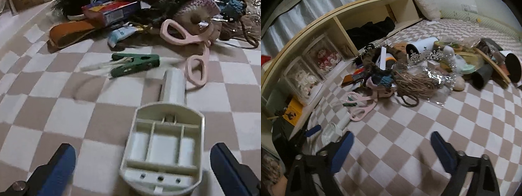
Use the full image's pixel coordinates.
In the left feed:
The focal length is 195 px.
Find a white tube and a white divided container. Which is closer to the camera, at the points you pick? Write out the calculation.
White tube: pixel (173, 85), depth ≈ 15.9 cm
White divided container: pixel (161, 155), depth ≈ 11.7 cm
Comparison: 11.7 < 15.9
Answer: white divided container
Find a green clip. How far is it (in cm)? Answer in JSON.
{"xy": [135, 63], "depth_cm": 19.5}
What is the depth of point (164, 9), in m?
0.227
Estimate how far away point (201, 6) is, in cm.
19.6
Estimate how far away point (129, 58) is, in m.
0.203
